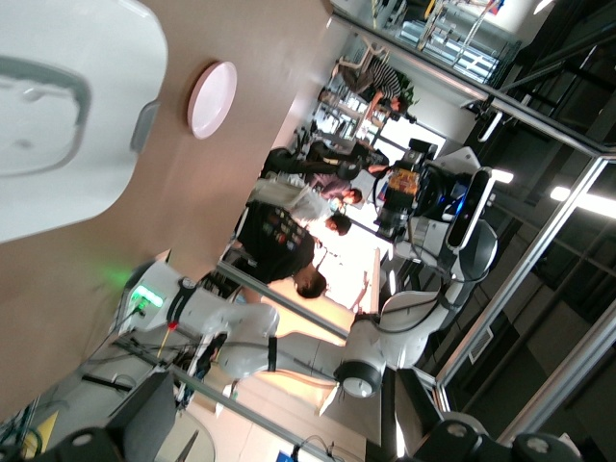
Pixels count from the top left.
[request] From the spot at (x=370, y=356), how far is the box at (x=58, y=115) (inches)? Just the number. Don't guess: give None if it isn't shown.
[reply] 30
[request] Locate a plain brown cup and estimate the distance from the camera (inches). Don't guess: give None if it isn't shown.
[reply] None
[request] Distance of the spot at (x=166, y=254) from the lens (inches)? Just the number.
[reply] 44
